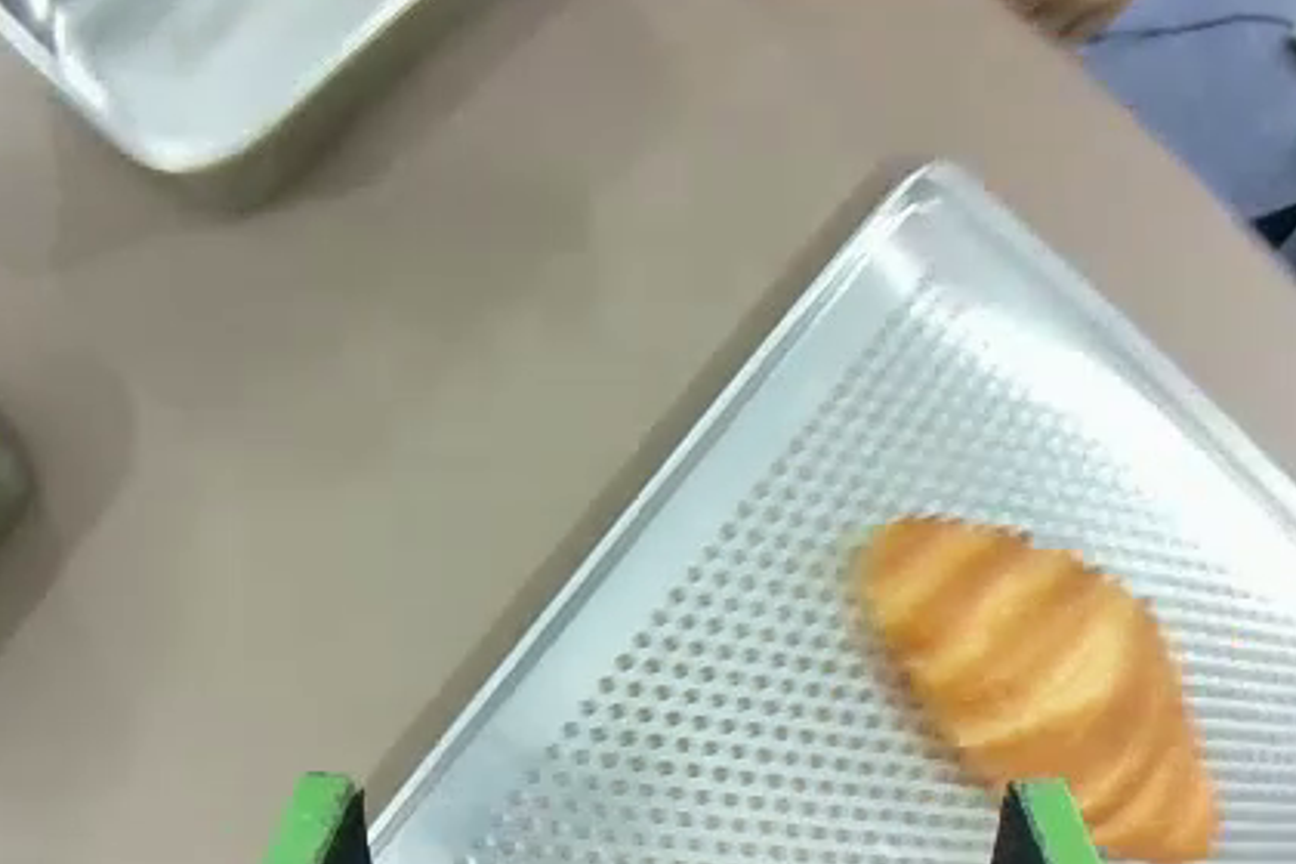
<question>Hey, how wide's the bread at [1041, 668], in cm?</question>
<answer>around 6.6 centimeters</answer>
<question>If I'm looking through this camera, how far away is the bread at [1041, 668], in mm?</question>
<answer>around 289 millimeters</answer>
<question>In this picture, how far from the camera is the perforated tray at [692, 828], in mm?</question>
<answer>around 309 millimeters</answer>
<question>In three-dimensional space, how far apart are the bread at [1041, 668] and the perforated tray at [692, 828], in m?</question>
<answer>around 0.108 meters</answer>
